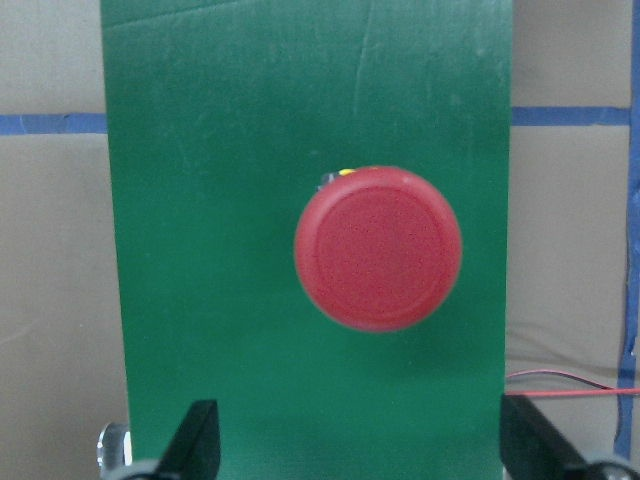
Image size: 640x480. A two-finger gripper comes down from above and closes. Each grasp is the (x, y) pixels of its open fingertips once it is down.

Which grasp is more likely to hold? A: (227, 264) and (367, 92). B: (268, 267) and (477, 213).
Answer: B

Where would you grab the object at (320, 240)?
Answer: [[304, 327], [447, 162]]

